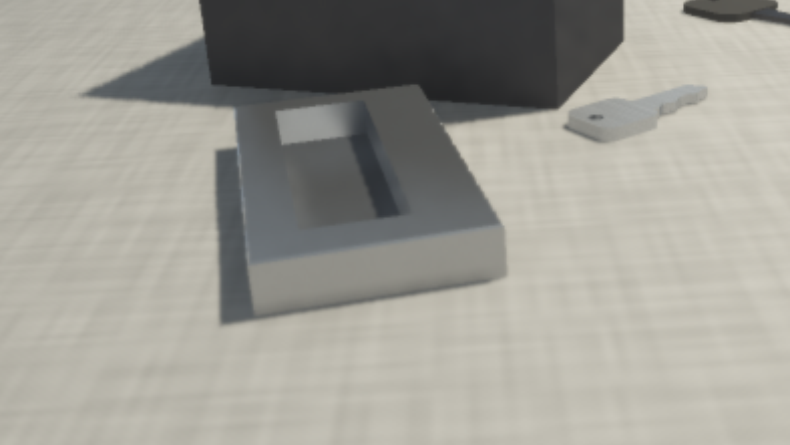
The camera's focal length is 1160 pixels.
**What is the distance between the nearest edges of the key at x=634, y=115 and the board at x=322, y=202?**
About 3.6 cm

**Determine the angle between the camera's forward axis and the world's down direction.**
About 66 deg

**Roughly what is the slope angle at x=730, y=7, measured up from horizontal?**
About 2 deg

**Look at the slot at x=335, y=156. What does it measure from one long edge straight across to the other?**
About 2.3 cm

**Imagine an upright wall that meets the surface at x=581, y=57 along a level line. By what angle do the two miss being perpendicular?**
About 90 deg

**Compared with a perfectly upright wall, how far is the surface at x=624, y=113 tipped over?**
About 88 deg

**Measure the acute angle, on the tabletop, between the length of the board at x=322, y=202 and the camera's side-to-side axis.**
About 81 deg

